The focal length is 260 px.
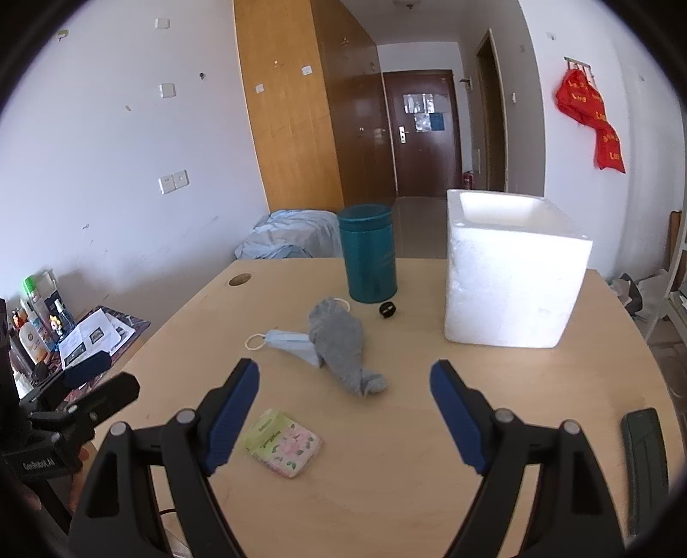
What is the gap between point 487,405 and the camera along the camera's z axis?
2.96 inches

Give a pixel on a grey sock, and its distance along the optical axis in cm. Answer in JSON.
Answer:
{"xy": [344, 350], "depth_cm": 29.7}

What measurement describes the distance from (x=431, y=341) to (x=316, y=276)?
278mm

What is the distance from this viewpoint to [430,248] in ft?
7.270

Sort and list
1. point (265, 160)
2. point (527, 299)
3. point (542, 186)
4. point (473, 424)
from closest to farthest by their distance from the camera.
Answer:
point (473, 424)
point (527, 299)
point (542, 186)
point (265, 160)

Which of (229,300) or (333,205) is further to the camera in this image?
(333,205)

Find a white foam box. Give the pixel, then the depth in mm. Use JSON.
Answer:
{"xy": [511, 271], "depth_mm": 236}

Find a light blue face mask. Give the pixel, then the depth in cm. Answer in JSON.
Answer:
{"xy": [292, 344], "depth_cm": 32.2}

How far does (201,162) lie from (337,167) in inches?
32.21

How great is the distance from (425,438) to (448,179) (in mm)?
3949

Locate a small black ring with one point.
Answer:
(387,309)

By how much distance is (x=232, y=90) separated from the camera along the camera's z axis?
3.986ft

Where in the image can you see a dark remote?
[646,464]

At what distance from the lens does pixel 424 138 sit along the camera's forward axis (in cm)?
318.9

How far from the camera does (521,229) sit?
8.47 inches

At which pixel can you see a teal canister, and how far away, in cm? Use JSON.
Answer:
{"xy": [369, 253], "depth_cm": 38.3}

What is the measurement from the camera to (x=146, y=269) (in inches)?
37.00

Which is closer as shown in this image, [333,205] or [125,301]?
[125,301]

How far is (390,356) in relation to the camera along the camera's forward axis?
0.324 m

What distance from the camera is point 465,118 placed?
9.248ft

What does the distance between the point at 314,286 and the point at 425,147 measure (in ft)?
12.031

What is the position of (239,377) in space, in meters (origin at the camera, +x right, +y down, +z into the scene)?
(-0.041, 0.033, 0.093)

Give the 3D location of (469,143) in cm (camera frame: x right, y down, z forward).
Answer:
(178.8, -212.8, 300.9)
